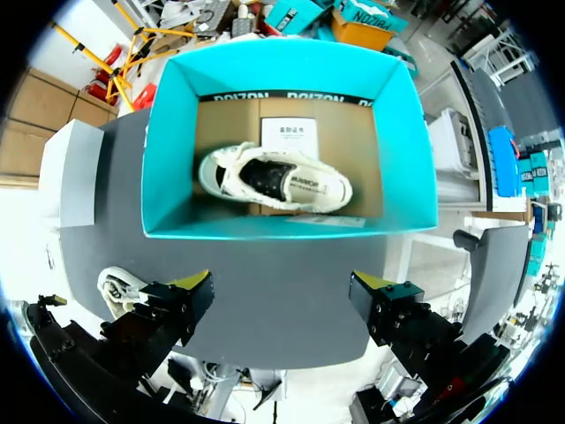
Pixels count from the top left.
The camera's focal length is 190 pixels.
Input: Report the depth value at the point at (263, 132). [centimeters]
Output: 34.6
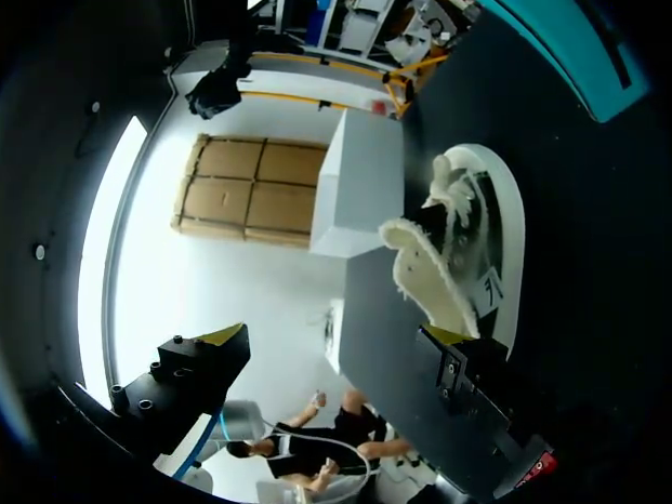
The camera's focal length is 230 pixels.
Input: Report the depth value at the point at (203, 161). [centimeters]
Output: 148.1
